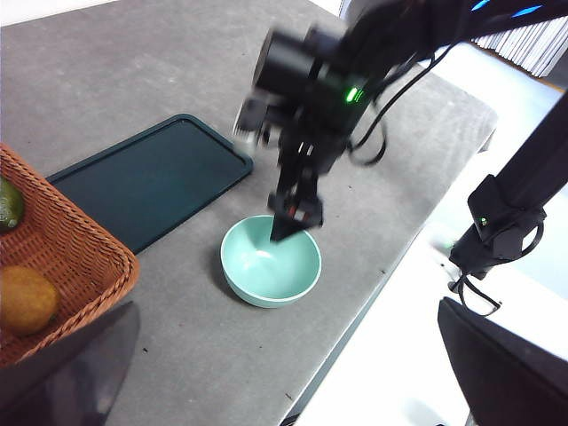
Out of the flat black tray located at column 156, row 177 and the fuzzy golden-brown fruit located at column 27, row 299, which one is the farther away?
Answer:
the flat black tray
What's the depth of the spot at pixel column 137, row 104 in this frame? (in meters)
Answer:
0.671 meters
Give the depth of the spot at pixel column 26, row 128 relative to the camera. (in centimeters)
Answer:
58.2 centimeters
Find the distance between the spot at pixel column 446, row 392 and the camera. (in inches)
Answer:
18.7 inches
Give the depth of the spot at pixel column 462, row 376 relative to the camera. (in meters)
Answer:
0.107 meters
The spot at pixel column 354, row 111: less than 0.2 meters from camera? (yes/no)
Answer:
no
